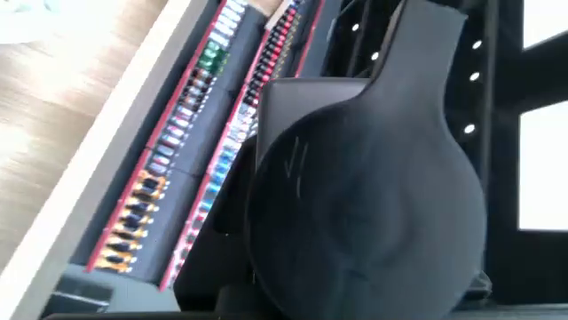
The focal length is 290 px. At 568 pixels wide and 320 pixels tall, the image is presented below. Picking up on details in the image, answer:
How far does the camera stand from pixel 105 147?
323 mm

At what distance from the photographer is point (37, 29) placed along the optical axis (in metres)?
0.485

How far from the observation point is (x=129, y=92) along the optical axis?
35.2 centimetres
